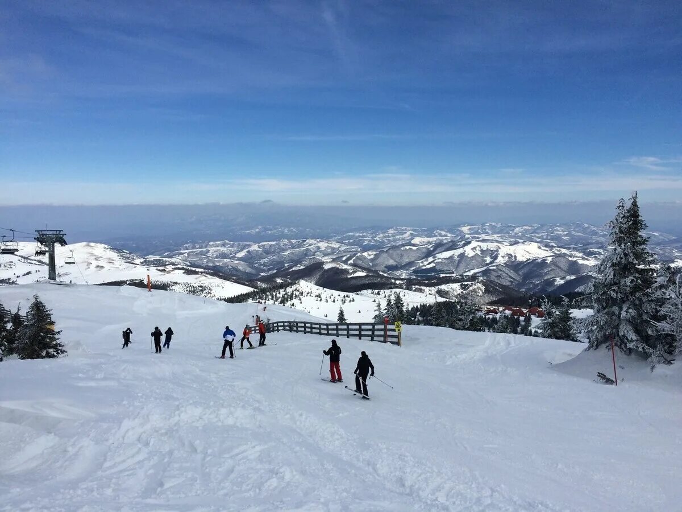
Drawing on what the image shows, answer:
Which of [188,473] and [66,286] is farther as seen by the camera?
[66,286]

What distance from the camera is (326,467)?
7492mm

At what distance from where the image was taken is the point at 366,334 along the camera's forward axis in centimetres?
2638

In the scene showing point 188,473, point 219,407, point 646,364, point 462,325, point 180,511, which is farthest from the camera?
point 462,325

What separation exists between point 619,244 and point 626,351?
472cm

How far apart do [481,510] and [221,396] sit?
7956 millimetres

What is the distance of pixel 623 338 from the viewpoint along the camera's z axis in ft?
53.6

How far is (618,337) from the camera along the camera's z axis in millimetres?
16547

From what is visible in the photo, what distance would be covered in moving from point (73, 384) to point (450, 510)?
1068 cm

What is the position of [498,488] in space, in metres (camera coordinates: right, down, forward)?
(2.92, 4.32, 7.06)

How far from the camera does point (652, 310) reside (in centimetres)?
1579

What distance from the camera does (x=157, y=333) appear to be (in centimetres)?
2152

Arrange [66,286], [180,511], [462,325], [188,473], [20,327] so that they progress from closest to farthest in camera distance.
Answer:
[180,511]
[188,473]
[20,327]
[66,286]
[462,325]

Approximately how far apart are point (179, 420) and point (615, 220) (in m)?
19.1

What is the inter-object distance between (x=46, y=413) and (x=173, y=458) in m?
3.24

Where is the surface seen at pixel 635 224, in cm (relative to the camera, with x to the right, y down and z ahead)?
(1297, -137, 1675)

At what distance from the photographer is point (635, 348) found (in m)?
15.9

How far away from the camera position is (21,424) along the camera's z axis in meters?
7.79

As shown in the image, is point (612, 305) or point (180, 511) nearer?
point (180, 511)

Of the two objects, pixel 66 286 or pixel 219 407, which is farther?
pixel 66 286

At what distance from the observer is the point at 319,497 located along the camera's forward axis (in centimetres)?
629

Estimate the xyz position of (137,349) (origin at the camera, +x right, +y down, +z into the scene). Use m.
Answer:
(-12.50, 5.75, 23.36)

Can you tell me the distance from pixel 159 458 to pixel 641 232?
66.1 feet
